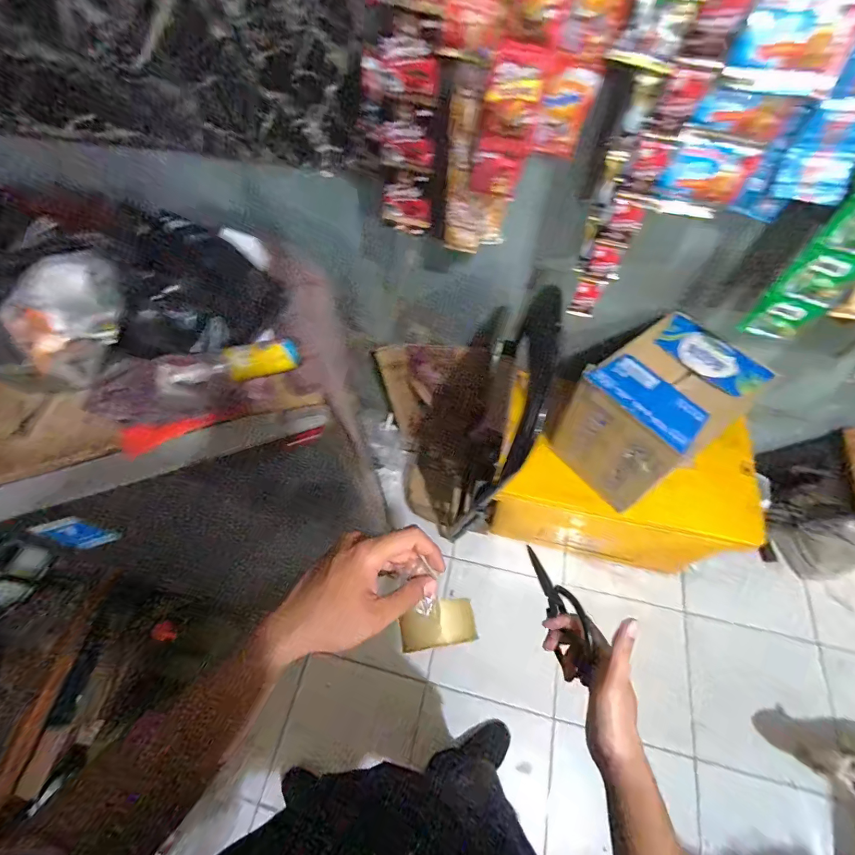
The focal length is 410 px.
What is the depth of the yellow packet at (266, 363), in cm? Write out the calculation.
Edge pixels: (225, 367), (298, 352)
Real span ≈ 11.1 cm
Span in pixels = sqrt((298 - 225)^2 + (367 - 352)^2) = 75 px
Depth = focal length * real span / span in pixels = 410 * 11.1 / 75 = 60.7 cm
